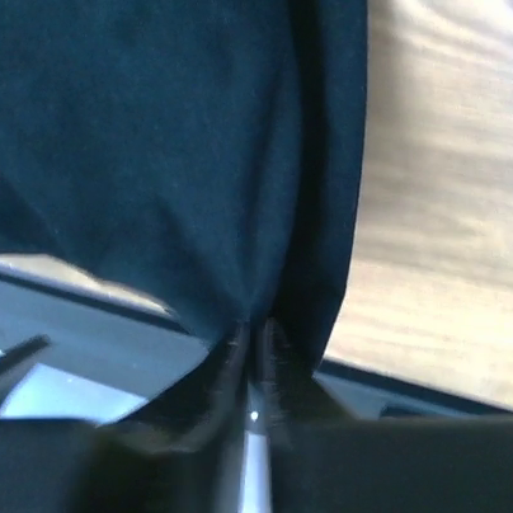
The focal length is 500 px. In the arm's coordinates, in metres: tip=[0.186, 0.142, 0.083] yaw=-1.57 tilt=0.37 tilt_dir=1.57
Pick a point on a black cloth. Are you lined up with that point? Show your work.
Black cloth: at (145, 121)
Where the gripper would land: (290, 256)
Gap right in the image ≈ -0.056 m
Gap up in the image ≈ 0.031 m
Image right, in the arm's axes = (cos(yaw), sin(yaw)) = (cos(-1.57), sin(-1.57)) = (0.001, -1.000)
Image up, in the arm's axes = (-sin(yaw), cos(yaw)) = (1.000, 0.001)
Move = gap right × image right + gap up × image up = -0.056 × (0.001, -1.000) + 0.031 × (1.000, 0.001) = (0.031, 0.056) m
Target = tip + move = (0.186, 0.142) + (0.031, 0.056) = (0.217, 0.198) m
Distance to move = √(0.031² + 0.056²) = 0.064 m
Lined up (within 0.02 m)? 0.064 ≥ 0.02, so no
